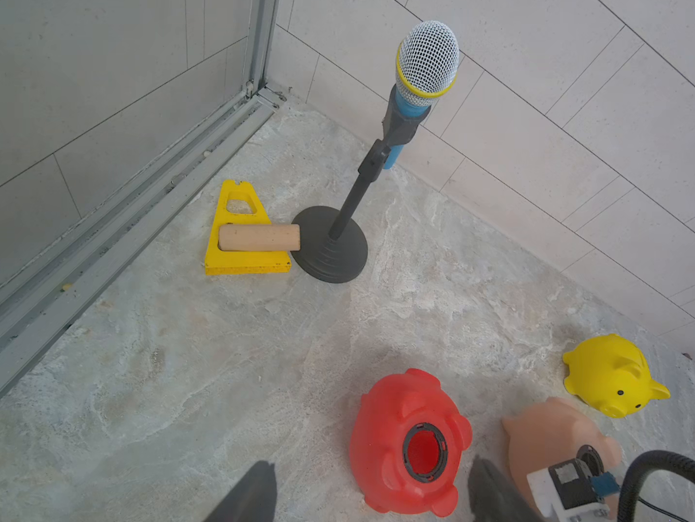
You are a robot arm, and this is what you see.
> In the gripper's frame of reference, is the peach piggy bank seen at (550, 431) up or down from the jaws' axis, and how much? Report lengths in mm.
Move the gripper 220 mm down.
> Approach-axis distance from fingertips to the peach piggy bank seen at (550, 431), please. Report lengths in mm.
Roughly 199 mm ahead of the tips.
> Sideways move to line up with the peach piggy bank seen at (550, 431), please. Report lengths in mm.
Roughly 201 mm to the right.
